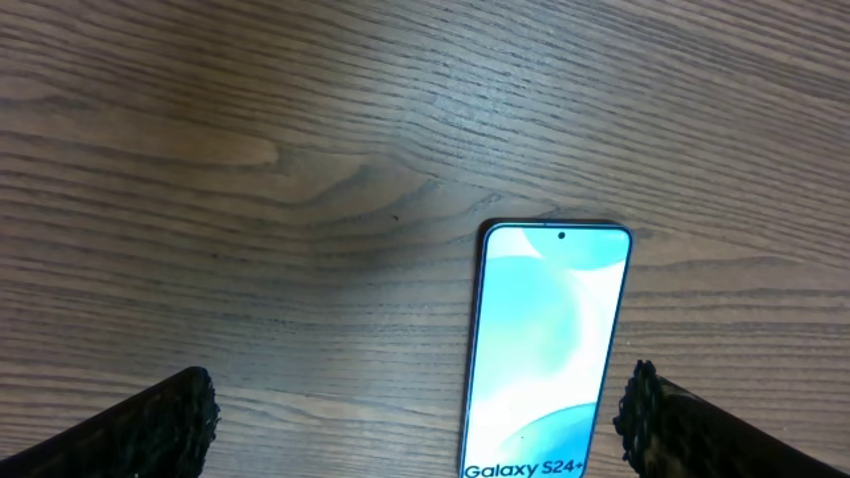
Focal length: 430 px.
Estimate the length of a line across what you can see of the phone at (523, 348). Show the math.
True size: about 7.4 cm
Endpoints: (470, 343), (607, 356)
Size in pixels = sqrt((607 - 470)^2 + (356 - 343)^2) = 138 px
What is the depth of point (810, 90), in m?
0.209
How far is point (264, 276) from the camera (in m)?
0.199
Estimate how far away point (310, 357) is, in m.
0.214
